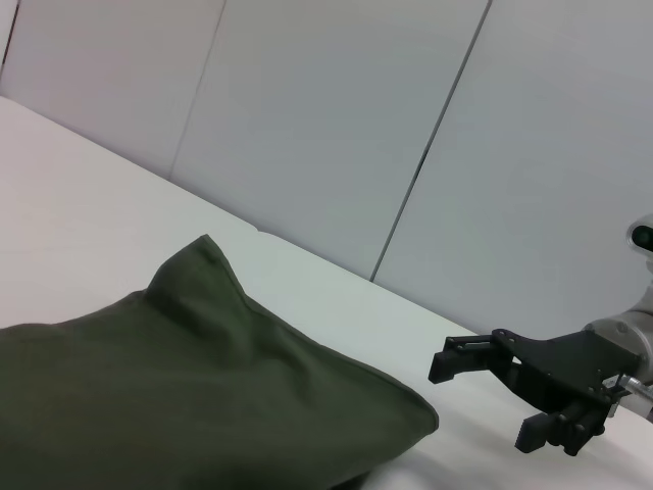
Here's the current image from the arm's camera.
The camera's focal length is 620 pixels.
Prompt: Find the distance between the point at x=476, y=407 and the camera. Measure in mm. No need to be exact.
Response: 584 millimeters

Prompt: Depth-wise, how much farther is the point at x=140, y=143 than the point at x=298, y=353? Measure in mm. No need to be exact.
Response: 531 millimeters

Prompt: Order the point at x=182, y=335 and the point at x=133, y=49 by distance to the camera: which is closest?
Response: the point at x=182, y=335

